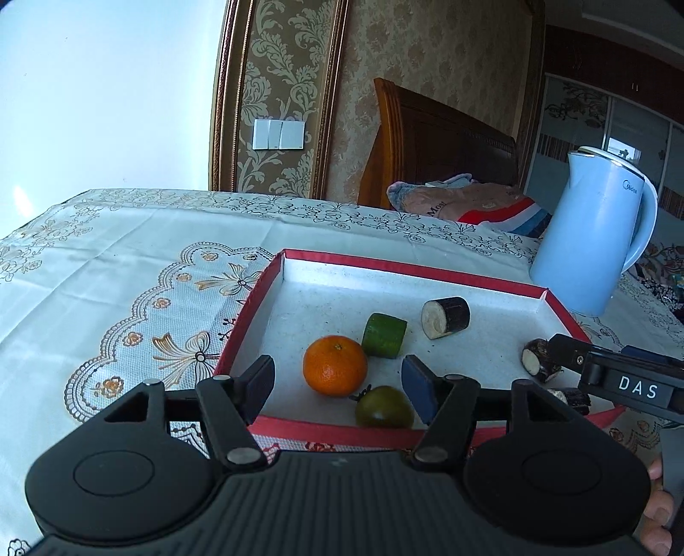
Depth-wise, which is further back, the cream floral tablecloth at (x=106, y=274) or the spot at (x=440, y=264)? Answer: spot at (x=440, y=264)
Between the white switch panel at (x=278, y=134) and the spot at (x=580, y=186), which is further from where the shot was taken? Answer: white switch panel at (x=278, y=134)
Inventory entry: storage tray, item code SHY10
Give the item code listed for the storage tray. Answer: SHY10
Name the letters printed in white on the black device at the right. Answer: The letters read DAS.
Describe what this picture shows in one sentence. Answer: A black gripper faces a white tray with a red rim that holds an orange fruit, a dark green round item and several short cylindrical pieces, with a light blue jug beside it and a bed in the background.
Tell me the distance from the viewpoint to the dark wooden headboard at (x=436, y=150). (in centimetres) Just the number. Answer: 134.5
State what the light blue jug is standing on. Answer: It stands on a table covered with a pale, flower-patterned cloth.
